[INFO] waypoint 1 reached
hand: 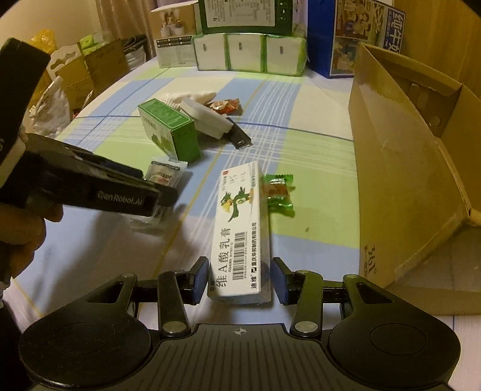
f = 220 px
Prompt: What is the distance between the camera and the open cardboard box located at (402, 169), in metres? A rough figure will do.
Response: 0.12 m

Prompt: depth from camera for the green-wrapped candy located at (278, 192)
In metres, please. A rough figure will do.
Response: 0.21 m

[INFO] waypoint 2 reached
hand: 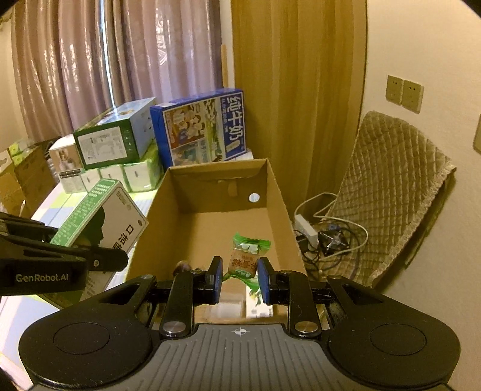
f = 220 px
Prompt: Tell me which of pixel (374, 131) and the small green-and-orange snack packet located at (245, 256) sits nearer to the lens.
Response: The small green-and-orange snack packet located at (245, 256)

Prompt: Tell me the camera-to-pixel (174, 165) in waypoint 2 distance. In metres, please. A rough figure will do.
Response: 0.61 m

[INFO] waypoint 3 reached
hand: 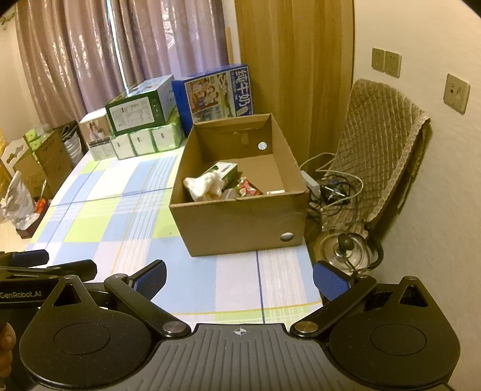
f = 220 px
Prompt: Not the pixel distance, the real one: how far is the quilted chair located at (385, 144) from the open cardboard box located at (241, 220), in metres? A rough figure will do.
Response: 0.61 m

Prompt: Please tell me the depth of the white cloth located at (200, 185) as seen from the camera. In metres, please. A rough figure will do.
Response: 0.38 m

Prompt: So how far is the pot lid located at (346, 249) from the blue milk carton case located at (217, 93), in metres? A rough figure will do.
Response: 0.64 m

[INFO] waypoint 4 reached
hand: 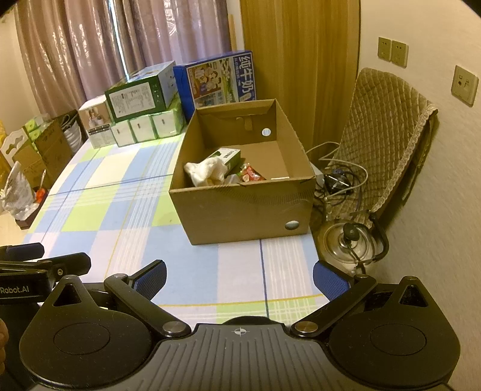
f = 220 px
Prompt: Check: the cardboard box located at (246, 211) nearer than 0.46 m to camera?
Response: Yep

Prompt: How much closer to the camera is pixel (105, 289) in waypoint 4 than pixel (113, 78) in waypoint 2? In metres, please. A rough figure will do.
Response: 1.10 m

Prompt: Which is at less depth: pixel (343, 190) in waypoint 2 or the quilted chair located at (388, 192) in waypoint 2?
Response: The quilted chair located at (388, 192) in waypoint 2

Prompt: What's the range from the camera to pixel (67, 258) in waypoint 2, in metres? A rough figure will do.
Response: 0.10 m

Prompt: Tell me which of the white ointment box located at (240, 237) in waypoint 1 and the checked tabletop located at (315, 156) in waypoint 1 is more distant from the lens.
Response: The checked tabletop

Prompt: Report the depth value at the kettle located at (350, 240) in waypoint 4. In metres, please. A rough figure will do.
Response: 0.52 m

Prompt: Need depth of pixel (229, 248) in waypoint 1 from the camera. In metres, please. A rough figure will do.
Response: 0.16 m

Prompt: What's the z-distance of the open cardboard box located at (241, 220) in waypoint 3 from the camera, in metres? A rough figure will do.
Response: 0.35 m

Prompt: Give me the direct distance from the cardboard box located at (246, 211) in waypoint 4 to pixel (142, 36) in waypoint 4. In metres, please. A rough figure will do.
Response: 1.63 m

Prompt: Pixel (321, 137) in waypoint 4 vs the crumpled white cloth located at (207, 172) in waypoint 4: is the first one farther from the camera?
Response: Yep

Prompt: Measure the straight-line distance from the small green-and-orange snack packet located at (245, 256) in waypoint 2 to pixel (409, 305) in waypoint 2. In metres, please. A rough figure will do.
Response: 0.76 m

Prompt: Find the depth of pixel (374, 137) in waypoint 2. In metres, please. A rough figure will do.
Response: 0.63 m

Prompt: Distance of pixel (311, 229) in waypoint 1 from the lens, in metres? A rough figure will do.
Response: 0.20 m

